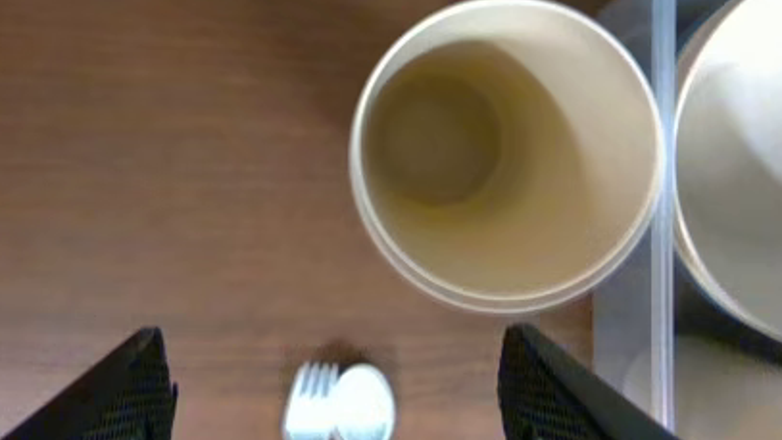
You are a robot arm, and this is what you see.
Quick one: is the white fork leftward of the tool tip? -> Yes
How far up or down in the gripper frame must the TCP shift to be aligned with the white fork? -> Down: 21.7 cm
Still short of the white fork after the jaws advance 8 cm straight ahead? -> Yes
